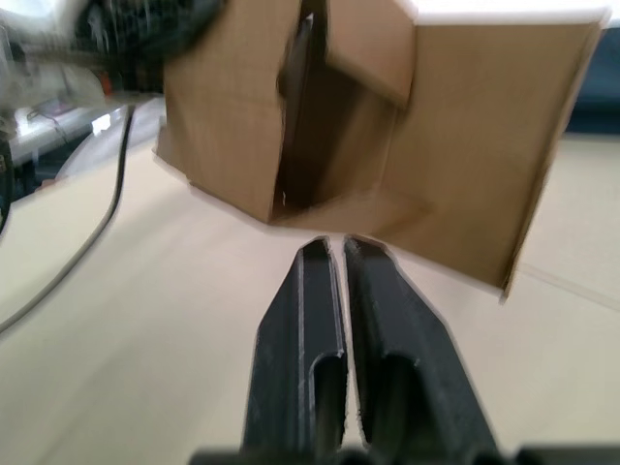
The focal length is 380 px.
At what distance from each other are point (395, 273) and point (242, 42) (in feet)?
0.29

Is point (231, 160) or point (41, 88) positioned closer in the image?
point (231, 160)

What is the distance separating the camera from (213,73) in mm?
128

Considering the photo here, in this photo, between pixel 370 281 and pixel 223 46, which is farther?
pixel 223 46

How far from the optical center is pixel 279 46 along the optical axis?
0.352ft

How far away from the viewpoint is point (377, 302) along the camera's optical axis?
2.72 inches

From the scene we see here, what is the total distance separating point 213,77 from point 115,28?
0.05 metres

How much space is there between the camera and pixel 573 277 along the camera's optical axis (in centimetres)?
24.7

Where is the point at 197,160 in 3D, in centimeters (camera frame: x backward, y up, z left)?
(-15.0, 2.8, 4.5)

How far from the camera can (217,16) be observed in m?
0.12

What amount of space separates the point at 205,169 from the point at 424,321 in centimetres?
10.6

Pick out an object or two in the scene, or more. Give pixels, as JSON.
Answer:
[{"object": "box", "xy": [465, 126]}]

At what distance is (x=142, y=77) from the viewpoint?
0.15 m

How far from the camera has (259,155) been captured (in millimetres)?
121

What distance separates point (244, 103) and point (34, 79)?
0.13 meters

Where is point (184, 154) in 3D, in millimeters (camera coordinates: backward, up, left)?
(-156, 31, 52)

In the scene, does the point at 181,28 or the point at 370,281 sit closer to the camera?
the point at 370,281

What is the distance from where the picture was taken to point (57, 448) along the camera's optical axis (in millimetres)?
224
